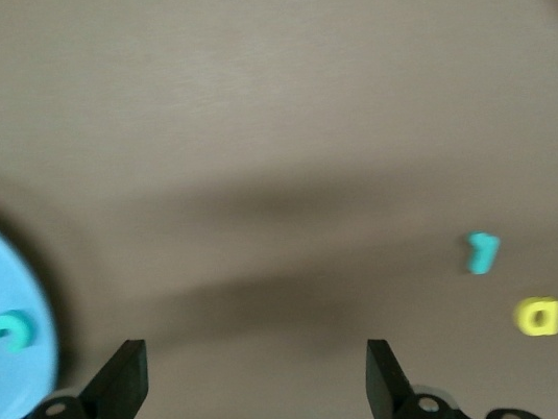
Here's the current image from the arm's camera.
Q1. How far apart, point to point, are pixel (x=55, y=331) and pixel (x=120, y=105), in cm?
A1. Approximately 14.7 centimeters.

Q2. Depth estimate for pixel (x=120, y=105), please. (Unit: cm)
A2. Approximately 23.3 centimeters.

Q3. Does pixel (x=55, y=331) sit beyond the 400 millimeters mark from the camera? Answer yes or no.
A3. No.

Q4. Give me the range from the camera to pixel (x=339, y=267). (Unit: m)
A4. Approximately 0.257 meters.

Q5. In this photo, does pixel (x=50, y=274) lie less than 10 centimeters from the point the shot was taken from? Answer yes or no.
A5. No.

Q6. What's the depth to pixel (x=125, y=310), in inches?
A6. Approximately 10.0 inches.

